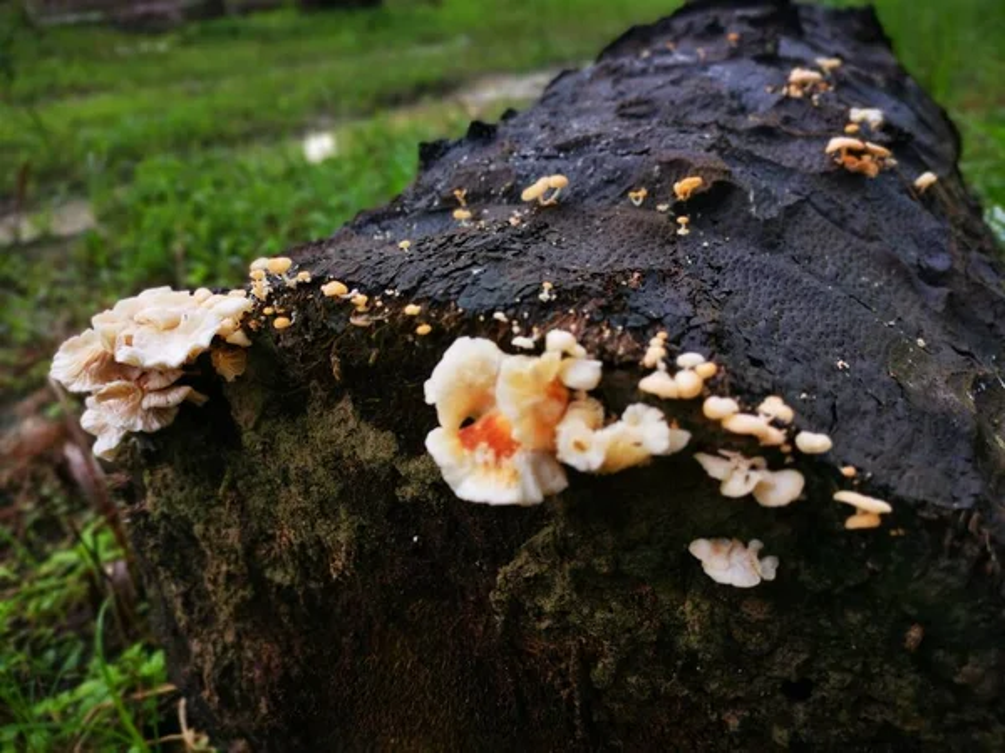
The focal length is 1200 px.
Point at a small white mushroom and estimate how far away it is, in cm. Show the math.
Location: (752, 477)
Edges: (695, 459), (801, 492)
Apparent size = sqrt((801 - 695)^2 + (492 - 459)^2) = 111 px
Actual size ≈ 3.3 cm
Depth = focal length * actual size / apparent size = 1200 * 3.3 / 111 = 35.7 cm
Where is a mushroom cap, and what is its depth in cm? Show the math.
Location: (494, 471)
Edges: (426, 447), (565, 487)
Apparent size = sqrt((565 - 426)^2 + (487 - 447)^2) = 145 px
Actual size ≈ 4.5 cm
Depth = focal length * actual size / apparent size = 1200 * 4.5 / 145 = 37.2 cm
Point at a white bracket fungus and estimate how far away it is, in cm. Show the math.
Location: (530, 420)
Edges: (426, 400), (687, 437)
Apparent size = sqrt((687 - 426)^2 + (437 - 400)^2) = 264 px
Actual size ≈ 8.1 cm
Depth = focal length * actual size / apparent size = 1200 * 8.1 / 264 = 36.8 cm
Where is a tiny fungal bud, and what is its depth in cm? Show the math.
Location: (863, 502)
Edges: (834, 494), (891, 511)
Apparent size = sqrt((891 - 834)^2 + (511 - 494)^2) = 59 px
Actual size ≈ 1.7 cm
Depth = focal length * actual size / apparent size = 1200 * 1.7 / 59 = 34.6 cm
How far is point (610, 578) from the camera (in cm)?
41.4
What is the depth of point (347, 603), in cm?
49.0
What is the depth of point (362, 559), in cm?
47.3
